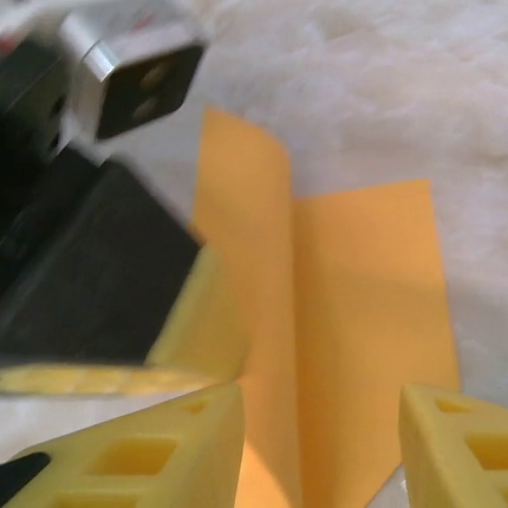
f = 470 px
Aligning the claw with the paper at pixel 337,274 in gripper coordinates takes 0.3 in right and 1.5 in down.
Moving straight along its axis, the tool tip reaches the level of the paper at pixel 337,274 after 4.4 in.
